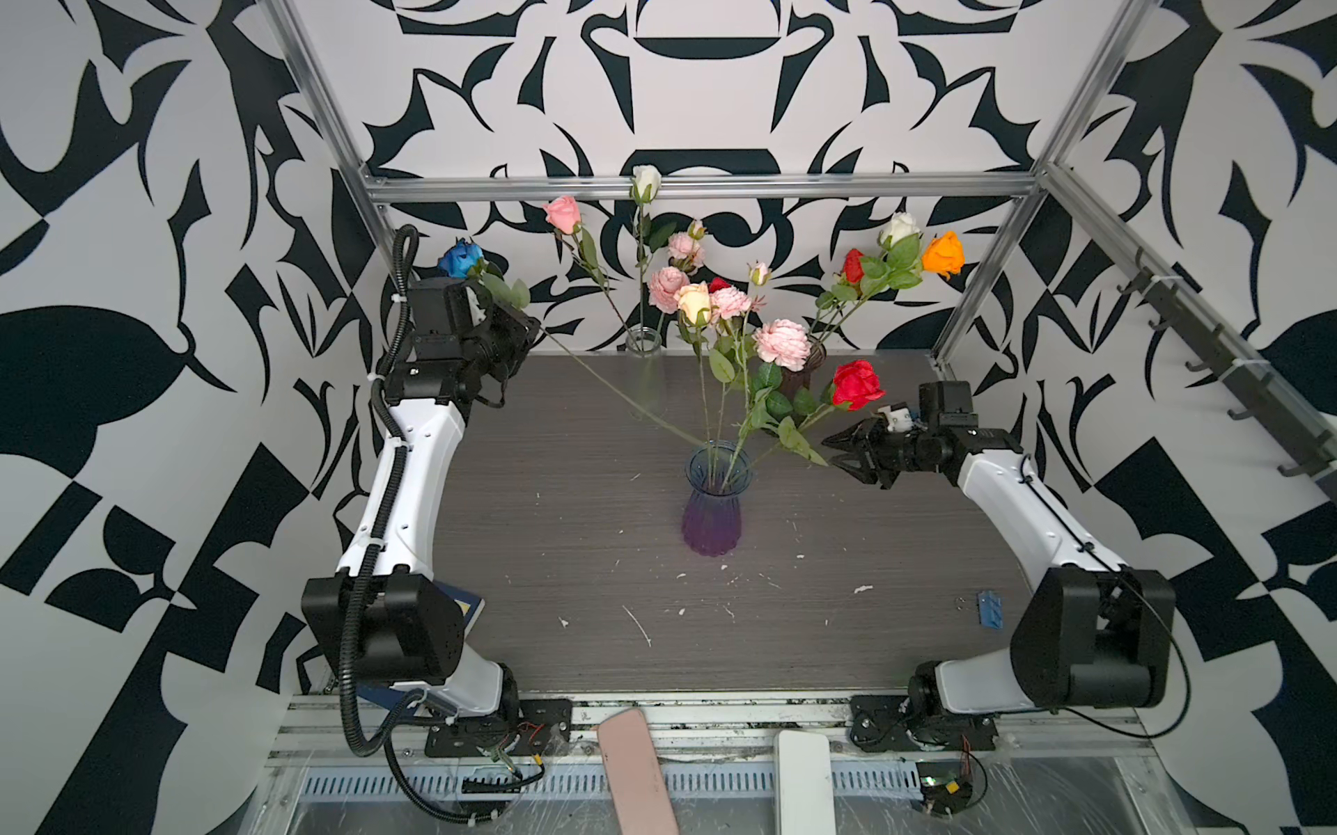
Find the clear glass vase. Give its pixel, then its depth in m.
(645, 369), 1.047 m
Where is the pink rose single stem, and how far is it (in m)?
(583, 245), 0.886 m
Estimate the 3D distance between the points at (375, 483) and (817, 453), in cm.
51.0
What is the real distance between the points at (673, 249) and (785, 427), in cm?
41.6
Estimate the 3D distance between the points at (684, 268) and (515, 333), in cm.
36.1
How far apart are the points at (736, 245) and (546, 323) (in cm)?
46.7
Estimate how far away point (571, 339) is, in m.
1.253
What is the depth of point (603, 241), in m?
1.074
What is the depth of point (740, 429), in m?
0.777
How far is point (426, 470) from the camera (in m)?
0.487
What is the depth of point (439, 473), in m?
0.512
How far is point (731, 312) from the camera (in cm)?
72.4
